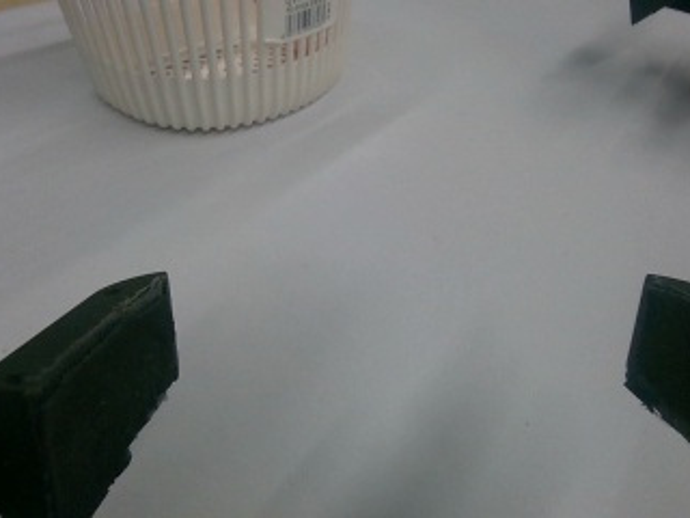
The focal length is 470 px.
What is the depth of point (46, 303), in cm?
16.8
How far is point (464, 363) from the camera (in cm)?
16.9
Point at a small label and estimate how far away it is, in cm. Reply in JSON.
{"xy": [285, 24], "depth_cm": 21.6}
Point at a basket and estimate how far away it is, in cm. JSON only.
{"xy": [199, 63], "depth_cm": 21.1}
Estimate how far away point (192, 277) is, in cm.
18.3
